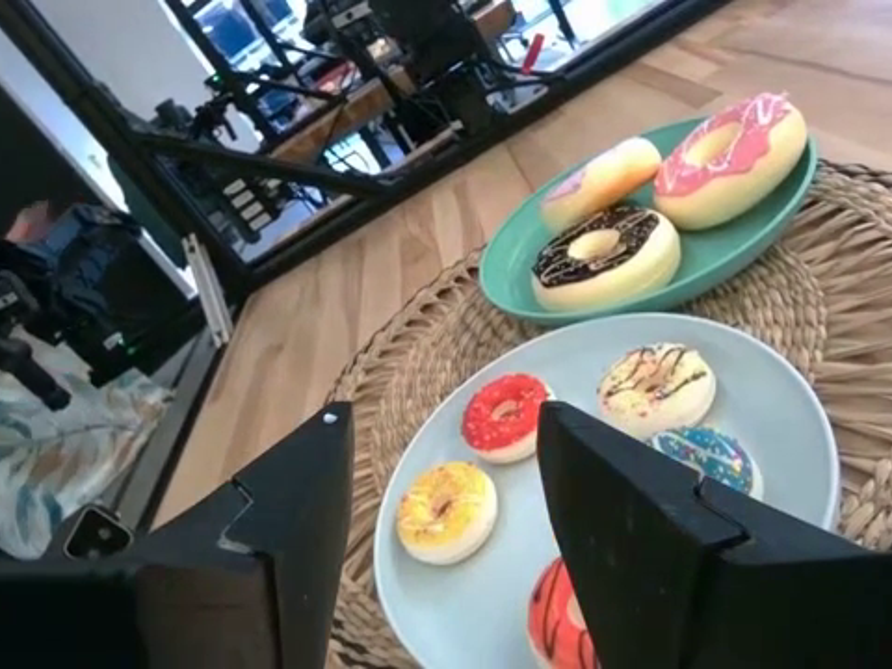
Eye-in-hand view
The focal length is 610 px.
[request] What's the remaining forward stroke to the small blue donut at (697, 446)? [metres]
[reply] Around 0.100 m to go.
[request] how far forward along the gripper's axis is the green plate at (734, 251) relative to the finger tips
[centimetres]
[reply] It's 18.8 cm.
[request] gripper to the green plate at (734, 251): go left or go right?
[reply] That's right.
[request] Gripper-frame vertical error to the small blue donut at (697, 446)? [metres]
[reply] Move the gripper 0.064 m down.
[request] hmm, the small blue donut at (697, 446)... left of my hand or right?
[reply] Should be right.
